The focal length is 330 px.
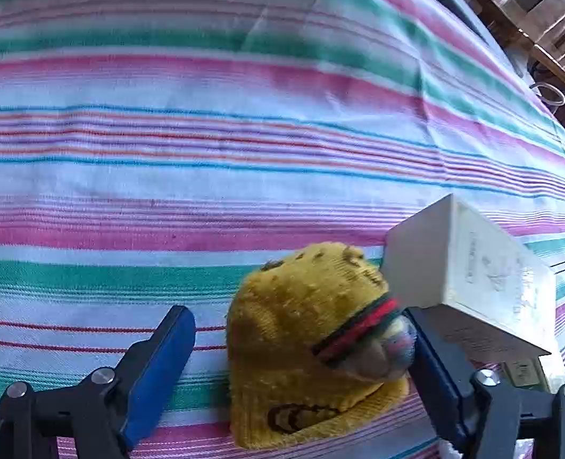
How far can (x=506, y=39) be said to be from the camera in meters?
0.524

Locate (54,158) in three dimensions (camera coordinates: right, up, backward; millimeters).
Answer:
(-103, 31, -119)

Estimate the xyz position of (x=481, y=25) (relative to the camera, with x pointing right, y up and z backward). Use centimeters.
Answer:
(36.9, 38.1, -43.7)

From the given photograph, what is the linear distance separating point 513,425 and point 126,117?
183 mm

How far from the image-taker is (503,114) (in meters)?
0.273

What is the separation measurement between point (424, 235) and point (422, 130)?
112 mm

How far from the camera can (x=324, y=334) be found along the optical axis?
9.0cm

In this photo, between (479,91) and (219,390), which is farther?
(479,91)

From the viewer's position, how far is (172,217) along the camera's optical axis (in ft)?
0.430

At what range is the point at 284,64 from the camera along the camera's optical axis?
176 mm

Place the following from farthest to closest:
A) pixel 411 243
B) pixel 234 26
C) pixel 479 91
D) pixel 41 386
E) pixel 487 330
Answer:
pixel 479 91
pixel 234 26
pixel 411 243
pixel 487 330
pixel 41 386

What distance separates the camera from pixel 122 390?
0.068m

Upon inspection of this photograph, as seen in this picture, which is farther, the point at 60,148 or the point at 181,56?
the point at 181,56

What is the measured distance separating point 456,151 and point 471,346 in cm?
14.8

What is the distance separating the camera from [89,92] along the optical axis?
0.441 ft

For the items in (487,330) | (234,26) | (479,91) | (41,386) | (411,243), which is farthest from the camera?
(479,91)

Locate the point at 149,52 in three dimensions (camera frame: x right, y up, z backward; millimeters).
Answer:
(-75, 97, -152)

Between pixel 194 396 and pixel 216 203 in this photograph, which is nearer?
pixel 194 396

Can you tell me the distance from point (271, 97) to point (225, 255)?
9.3cm

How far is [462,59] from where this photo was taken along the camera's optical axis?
0.789ft

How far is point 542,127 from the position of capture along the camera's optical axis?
32.4 cm

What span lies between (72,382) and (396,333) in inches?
4.55
